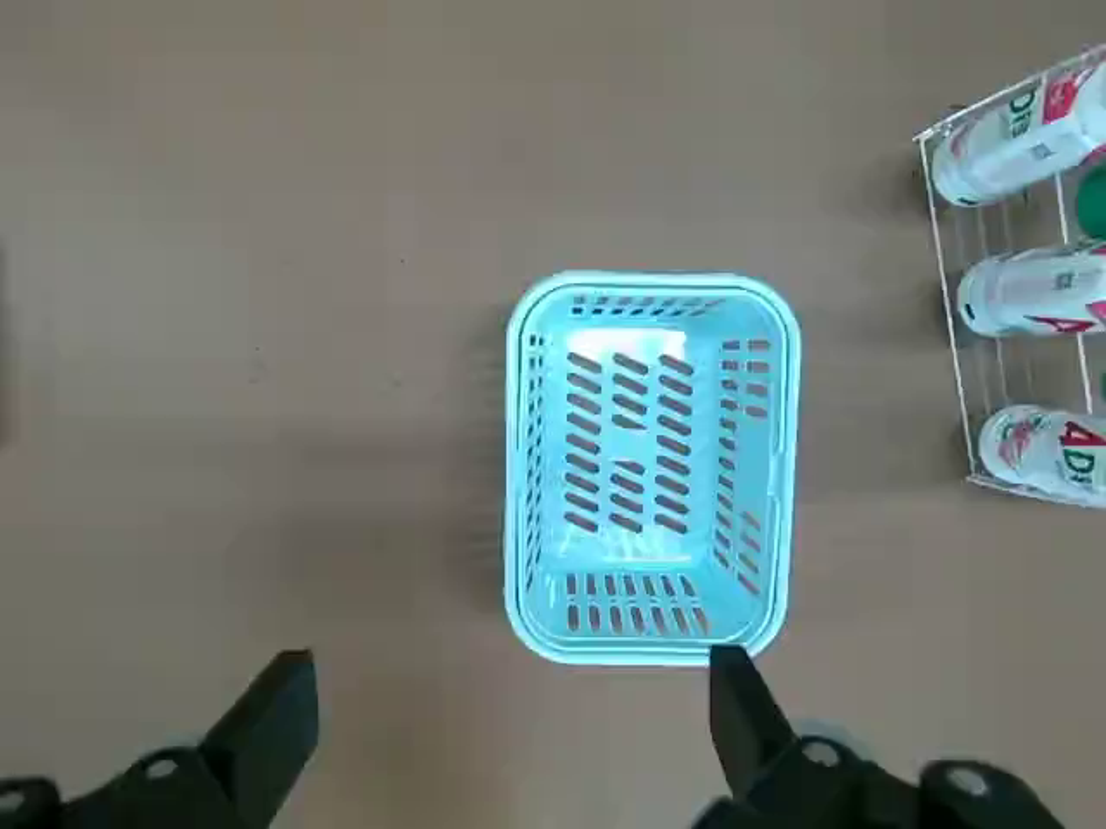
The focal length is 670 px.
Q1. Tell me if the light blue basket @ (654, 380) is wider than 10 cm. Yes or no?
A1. Yes

